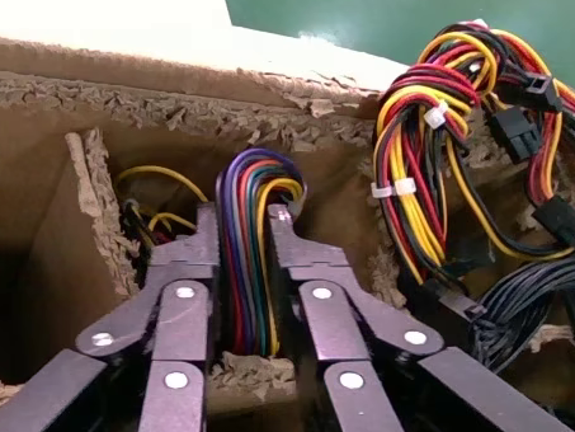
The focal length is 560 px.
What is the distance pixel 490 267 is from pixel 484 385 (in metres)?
0.13

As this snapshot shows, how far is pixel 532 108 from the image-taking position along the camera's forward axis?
221mm

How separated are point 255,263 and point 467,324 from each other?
0.08 meters

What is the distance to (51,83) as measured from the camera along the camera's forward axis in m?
0.15

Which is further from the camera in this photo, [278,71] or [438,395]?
[278,71]

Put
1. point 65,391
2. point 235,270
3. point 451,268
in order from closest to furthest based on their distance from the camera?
point 65,391, point 235,270, point 451,268

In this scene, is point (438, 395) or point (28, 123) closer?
point (438, 395)

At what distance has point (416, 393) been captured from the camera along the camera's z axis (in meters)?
0.10

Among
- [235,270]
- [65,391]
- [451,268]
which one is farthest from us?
[451,268]

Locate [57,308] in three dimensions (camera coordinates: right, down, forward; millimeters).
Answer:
(-84, 34, 193)

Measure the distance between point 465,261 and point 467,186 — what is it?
26mm

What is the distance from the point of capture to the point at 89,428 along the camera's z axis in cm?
8.6

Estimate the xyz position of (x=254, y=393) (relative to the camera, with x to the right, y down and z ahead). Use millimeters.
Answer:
(-9, 48, 150)

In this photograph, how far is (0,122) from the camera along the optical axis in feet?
0.49

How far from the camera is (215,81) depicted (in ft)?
0.56

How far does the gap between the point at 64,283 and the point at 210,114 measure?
0.08 m

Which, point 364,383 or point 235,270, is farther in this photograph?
point 235,270

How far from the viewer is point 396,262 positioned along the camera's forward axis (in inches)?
7.56

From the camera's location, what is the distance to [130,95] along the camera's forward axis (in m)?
0.16

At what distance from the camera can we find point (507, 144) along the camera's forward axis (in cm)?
21.9

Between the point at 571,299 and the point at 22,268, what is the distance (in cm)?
22.0

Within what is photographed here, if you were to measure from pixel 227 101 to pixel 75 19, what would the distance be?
0.05m

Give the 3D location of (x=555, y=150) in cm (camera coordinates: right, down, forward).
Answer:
(10.1, -2.5, 22.9)
